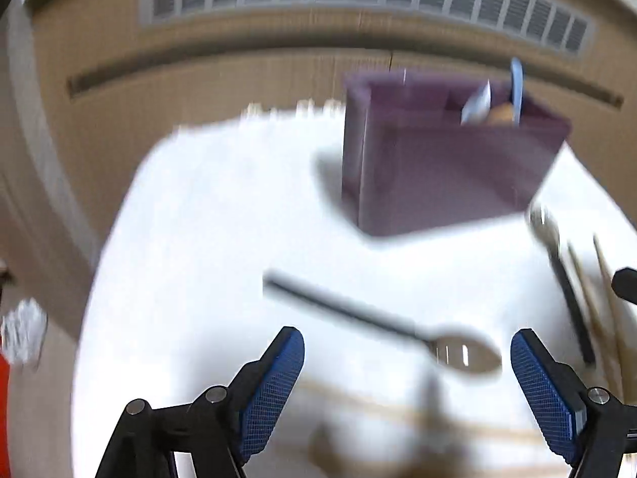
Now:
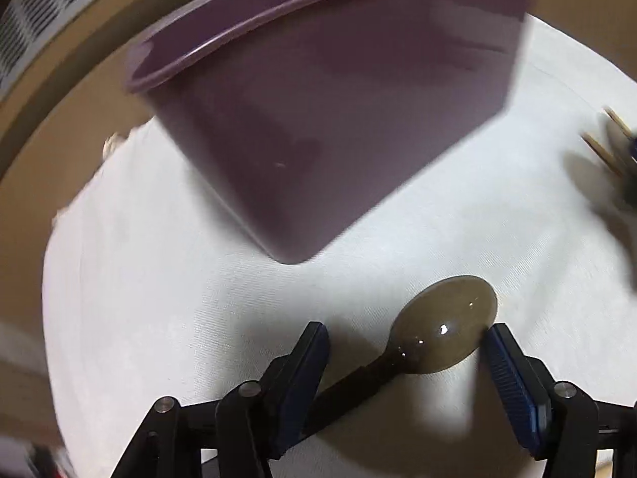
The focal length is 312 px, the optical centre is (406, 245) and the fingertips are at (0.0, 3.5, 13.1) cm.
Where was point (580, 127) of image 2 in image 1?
[568, 241]
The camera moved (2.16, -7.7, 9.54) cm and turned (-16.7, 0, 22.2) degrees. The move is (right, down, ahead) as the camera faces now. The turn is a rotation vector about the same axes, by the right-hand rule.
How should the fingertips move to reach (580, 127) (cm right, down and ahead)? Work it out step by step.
Match in image 1: (568, 241)
Lens distortion: too large to triangulate
Estimated depth ≈ 18.9 cm
Right of the camera ≈ 12.6 cm
Down from the camera ≈ -8.5 cm
From the fingertips = (right, down, depth) - fingertips = (12.6, -8.5, 18.9) - (0.0, 3.5, 13.1) = (12.6, -12.0, 5.8) cm
Between the fingers? no
